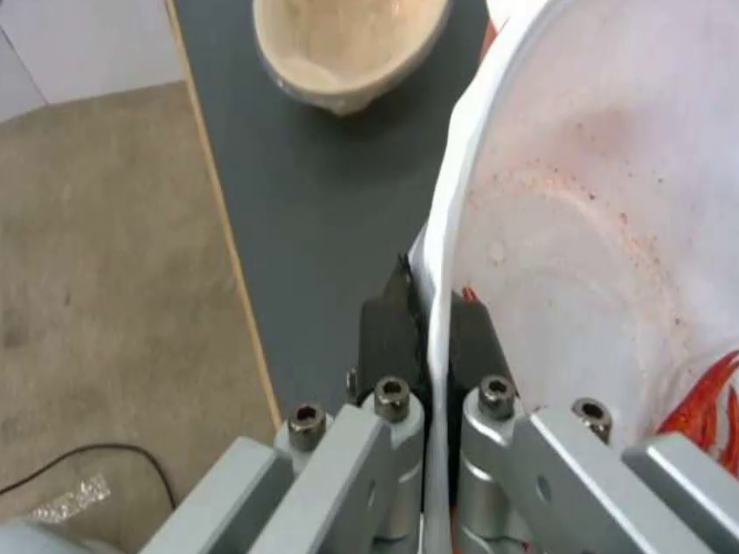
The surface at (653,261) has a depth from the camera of 0.19 m.
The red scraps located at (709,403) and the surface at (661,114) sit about 0.10 m from each other.
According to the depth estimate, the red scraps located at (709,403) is 0.18 m from the camera.
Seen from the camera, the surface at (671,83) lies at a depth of 0.17 m.
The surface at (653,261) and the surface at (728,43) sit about 0.07 m from each other.
